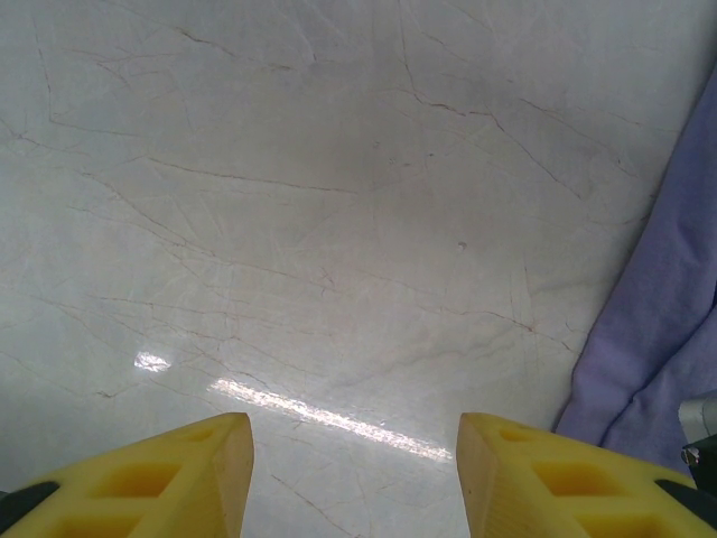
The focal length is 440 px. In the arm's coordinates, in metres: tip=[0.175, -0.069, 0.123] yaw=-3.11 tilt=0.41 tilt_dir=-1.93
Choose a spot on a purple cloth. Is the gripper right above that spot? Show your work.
Purple cloth: pixel (648, 359)
Going straight down, the gripper lands at: (314, 330)
Error right in the picture ≈ 0.165 m
Error up in the picture ≈ -0.019 m
Picture right, in the arm's axes = (cos(yaw), sin(yaw)) = (cos(-3.11), sin(-3.11)) = (-1.000, -0.032)
Picture up, in the arm's axes = (-sin(yaw), cos(yaw)) = (0.032, -1.000)
Move = error right × picture right + error up × picture up = 0.165 × (-1.000, -0.032) + (-0.019) × (0.032, -1.000) = (-0.166, 0.014) m
Goal = tip + move = (0.175, -0.069) + (-0.166, 0.014) = (0.009, -0.055) m
Distance to move = √((-0.166)² + 0.014²) = 0.167 m
Lined up (within 0.02 m)? 0.167 ≥ 0.02, so no
